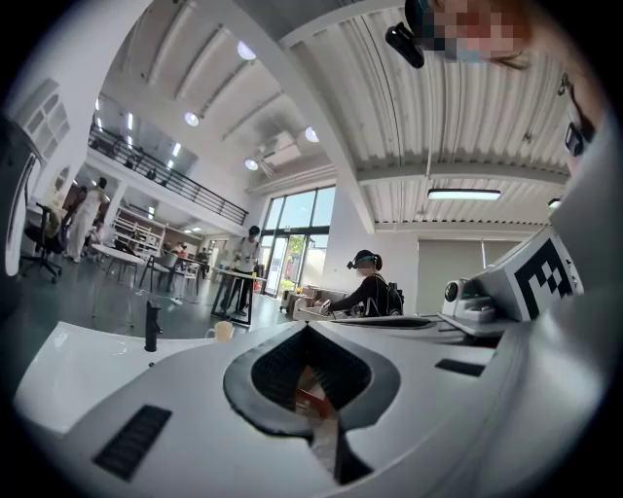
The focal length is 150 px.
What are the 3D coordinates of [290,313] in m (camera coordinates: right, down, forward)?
(-0.431, 1.621, 3.344)

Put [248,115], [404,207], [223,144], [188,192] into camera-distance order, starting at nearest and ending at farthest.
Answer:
[404,207] < [248,115] < [188,192] < [223,144]

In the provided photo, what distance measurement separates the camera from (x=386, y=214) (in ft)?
10.408

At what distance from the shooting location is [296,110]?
367.8 centimetres

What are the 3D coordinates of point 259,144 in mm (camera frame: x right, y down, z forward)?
(-2068, -4314, 5325)

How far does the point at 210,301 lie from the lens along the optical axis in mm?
2636

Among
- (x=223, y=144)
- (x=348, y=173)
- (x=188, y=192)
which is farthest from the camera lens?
(x=223, y=144)

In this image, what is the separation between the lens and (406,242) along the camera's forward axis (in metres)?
3.231

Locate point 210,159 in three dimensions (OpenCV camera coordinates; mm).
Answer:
(-4222, -3790, 5132)

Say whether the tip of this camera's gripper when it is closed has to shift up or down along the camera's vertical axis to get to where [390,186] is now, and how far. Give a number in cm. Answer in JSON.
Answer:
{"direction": "up", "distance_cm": 109.7}

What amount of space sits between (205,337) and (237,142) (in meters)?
7.075

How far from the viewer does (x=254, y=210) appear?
6839mm

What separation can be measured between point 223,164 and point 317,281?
21.365 ft

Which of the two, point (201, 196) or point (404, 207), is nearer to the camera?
point (404, 207)

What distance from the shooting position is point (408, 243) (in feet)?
10.509

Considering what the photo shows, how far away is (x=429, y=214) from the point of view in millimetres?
2738

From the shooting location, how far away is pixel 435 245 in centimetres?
294.8

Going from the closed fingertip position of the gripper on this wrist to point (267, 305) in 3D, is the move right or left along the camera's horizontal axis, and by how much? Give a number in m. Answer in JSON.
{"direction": "left", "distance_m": 1.094}

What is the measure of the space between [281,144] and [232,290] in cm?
504.0

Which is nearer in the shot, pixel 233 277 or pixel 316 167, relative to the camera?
pixel 233 277

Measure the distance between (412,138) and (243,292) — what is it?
3.422 m

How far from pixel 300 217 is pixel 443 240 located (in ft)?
15.155

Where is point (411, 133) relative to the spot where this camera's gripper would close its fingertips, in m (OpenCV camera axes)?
(1.190, -1.372, 1.148)

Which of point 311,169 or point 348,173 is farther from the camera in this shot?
point 311,169

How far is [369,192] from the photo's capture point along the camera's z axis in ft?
8.428

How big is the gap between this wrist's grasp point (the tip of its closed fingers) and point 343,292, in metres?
3.552

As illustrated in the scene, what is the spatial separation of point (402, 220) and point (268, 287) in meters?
4.884
